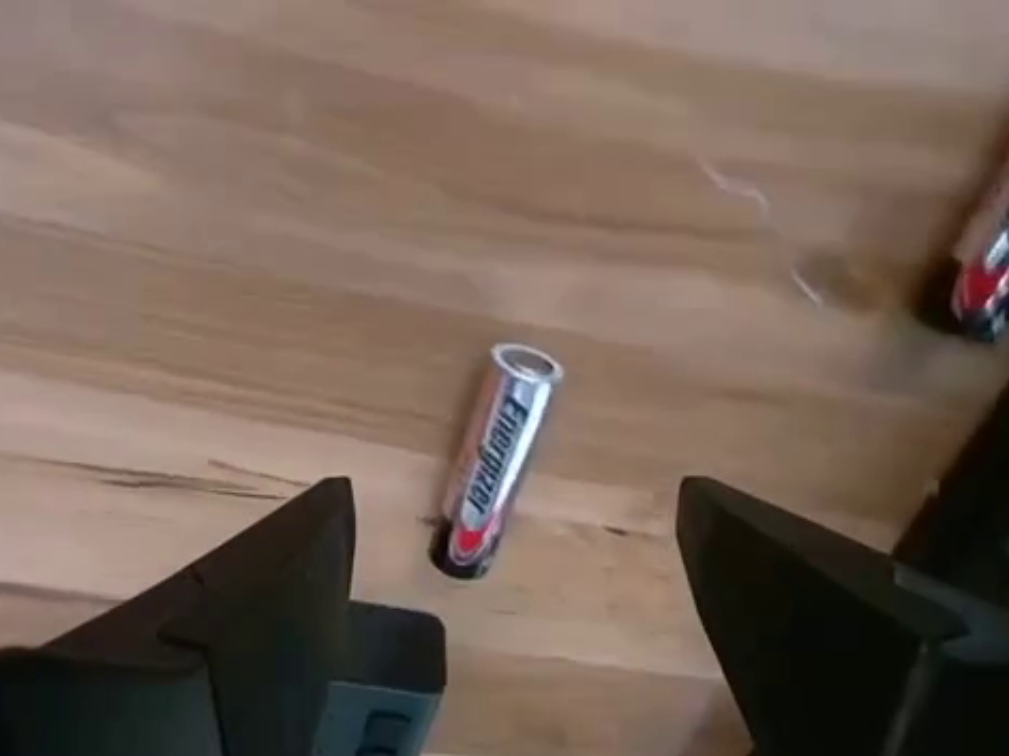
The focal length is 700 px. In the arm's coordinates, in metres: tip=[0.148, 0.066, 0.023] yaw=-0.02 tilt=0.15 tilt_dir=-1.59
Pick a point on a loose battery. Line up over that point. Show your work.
Loose battery: at (491, 491)
Going straight down, the gripper lands at: (517, 409)
Gap right in the image: about -0.005 m
Gap up in the image: about -0.020 m
Image right, in the arm's axes = (cos(yaw), sin(yaw)) = (cos(-0.02), sin(-0.02)) = (1.000, -0.020)
Image up, in the arm's axes = (-sin(yaw), cos(yaw)) = (0.020, 1.000)
Move = gap right * image right + gap up * image up = -0.005 * (1.000, -0.020) + (-0.020) * (0.020, 1.000) = (-0.005, -0.020) m
Target = tip + move = (0.148, 0.066) + (-0.005, -0.020) = (0.143, 0.046) m
Distance to move = sqrt((-0.005)^2 + (-0.020)^2) = 0.021 m
Lined up before the move (within 0.02 m)? 0.021 >= 0.02, so no
